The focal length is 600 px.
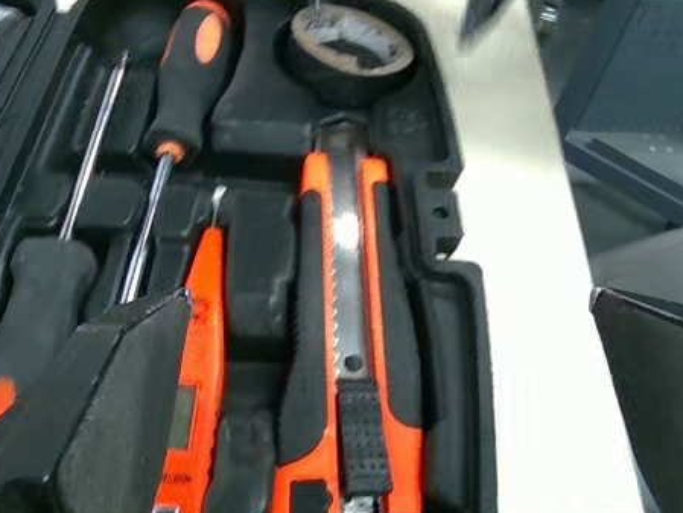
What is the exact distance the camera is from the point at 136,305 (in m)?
0.089

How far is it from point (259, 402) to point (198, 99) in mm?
113

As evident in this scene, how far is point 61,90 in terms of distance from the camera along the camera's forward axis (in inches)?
8.32

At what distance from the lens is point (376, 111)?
0.223m

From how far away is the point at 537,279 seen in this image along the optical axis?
20.8 centimetres

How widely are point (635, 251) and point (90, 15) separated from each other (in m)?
0.365

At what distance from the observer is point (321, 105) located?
223 mm

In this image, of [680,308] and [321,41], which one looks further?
[321,41]

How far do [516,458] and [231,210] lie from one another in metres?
0.111

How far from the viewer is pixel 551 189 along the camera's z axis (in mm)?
236

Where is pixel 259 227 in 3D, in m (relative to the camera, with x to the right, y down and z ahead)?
(-0.025, -0.009, 0.182)

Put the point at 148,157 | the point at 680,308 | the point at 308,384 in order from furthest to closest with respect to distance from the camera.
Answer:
the point at 148,157, the point at 308,384, the point at 680,308

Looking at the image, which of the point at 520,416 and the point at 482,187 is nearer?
the point at 520,416

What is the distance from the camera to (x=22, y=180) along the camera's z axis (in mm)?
184

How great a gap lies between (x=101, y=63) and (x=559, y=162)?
18.4cm

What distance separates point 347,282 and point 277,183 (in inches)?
2.19

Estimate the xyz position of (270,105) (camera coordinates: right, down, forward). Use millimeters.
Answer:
(-25, -53, 216)

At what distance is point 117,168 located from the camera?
210 millimetres

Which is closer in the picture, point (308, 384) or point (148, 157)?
point (308, 384)

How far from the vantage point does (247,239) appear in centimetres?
17.9

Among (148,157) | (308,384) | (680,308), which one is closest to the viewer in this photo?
(680,308)

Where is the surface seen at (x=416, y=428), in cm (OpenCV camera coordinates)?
(1.9, 4.3, 15.0)

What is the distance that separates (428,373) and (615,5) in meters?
1.044
